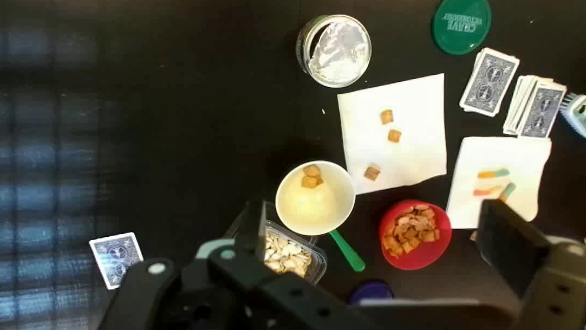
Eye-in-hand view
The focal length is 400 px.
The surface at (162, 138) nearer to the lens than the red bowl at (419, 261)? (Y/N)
Y

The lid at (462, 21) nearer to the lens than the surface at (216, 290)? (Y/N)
N

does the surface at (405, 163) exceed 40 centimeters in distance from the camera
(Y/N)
Y

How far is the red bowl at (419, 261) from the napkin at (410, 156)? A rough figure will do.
18 centimeters

